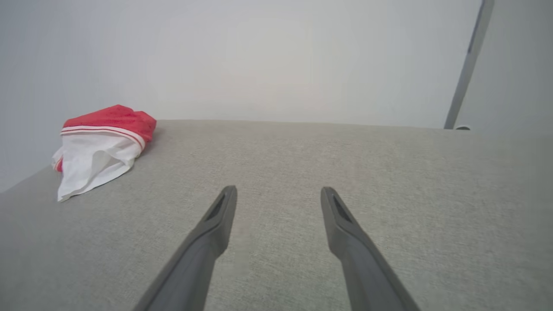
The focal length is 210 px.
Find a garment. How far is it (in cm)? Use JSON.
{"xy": [101, 146], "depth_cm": 36.0}
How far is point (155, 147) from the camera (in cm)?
42.5
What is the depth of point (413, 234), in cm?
19.5
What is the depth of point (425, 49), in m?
0.471
